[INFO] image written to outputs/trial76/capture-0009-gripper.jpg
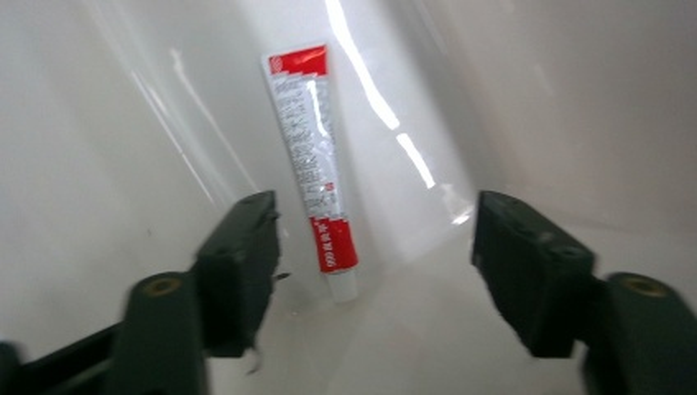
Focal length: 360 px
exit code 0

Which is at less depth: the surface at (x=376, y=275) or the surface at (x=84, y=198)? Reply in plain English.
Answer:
The surface at (x=84, y=198).
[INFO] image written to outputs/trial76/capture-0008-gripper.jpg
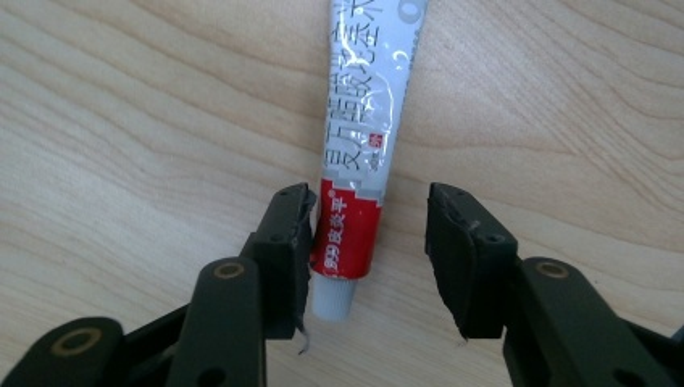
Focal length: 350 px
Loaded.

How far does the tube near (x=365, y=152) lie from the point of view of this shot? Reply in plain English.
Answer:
Its depth is about 4 in.
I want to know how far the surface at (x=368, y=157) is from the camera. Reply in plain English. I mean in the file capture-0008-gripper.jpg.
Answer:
4 in, roughly.
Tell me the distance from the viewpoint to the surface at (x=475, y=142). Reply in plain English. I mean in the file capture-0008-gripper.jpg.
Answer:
Roughly 5 in.
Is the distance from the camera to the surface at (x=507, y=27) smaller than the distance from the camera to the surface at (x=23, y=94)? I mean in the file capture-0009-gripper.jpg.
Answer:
no
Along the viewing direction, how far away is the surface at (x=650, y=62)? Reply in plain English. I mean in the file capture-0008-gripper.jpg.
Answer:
Estimated at 4 in.
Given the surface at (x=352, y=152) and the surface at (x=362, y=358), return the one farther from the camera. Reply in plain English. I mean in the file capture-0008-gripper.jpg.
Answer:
The surface at (x=362, y=358) is further.
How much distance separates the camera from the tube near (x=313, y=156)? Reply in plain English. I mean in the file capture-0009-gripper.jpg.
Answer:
Roughly 8 in.
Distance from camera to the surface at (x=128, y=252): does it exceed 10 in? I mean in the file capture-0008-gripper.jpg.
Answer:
no
